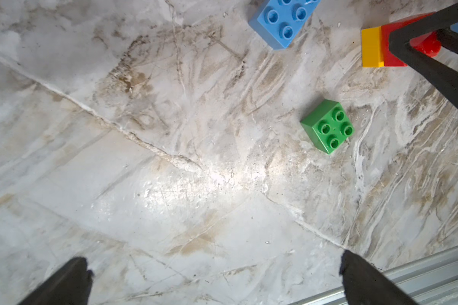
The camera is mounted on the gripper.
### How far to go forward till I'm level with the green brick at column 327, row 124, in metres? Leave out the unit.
0.129

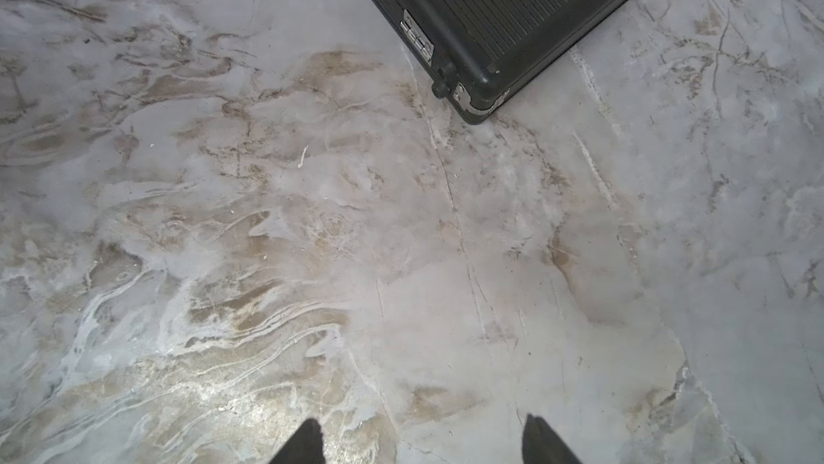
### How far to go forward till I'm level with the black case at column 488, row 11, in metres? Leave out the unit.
0.194

